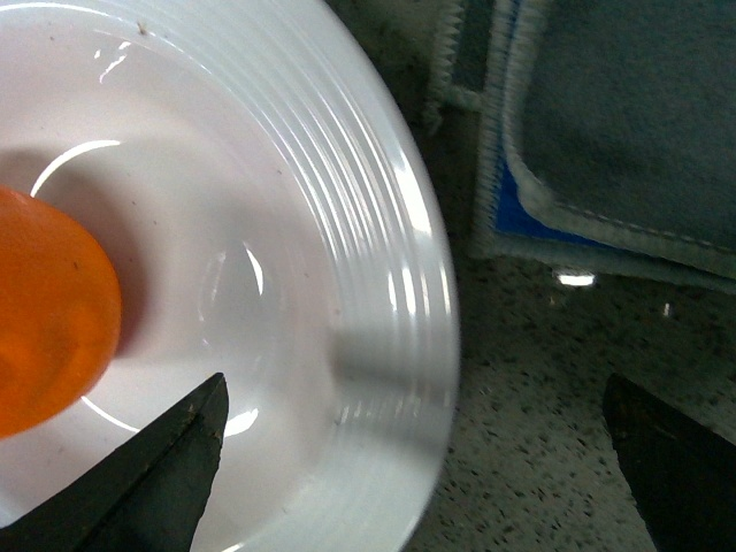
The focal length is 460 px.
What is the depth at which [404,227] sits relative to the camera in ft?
0.308

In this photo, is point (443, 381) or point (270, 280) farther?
point (270, 280)

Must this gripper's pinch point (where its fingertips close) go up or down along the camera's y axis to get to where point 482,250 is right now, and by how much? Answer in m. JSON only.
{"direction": "up", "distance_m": 0.030}

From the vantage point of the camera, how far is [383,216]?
0.096 m

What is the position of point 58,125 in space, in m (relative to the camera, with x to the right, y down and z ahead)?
(-0.091, -0.046, 0.133)

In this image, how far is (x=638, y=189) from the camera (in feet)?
0.326

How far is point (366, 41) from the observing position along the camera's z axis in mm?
113

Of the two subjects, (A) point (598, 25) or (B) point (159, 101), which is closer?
(A) point (598, 25)

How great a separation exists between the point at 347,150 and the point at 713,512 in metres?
0.090

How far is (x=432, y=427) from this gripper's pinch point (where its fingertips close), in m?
0.012

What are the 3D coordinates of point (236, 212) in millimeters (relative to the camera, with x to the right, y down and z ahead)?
(-37, -19, 127)

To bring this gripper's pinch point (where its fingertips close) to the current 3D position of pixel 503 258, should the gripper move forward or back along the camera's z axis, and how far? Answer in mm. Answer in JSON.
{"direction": "forward", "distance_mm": 18}

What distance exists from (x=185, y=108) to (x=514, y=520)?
0.148 meters

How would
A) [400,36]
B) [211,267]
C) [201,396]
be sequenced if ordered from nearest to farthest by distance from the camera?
1. [201,396]
2. [400,36]
3. [211,267]

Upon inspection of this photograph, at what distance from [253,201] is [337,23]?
51mm

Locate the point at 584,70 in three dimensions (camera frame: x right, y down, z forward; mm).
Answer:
(45, -44, 95)

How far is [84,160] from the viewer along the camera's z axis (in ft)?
0.450

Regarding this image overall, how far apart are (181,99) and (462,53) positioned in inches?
2.75

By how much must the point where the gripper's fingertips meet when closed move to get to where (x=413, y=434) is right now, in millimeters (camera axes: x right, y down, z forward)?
(2, 12, 4)

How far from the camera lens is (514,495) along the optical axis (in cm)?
13.4

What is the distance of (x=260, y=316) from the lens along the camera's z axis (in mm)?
134

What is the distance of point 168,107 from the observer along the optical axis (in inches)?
4.70

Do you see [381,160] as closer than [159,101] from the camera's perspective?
Yes

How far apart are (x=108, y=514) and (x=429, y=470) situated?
64 millimetres

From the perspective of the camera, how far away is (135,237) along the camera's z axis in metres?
0.140

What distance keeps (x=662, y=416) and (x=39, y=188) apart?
0.178m

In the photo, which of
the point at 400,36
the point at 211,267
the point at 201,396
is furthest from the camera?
the point at 211,267
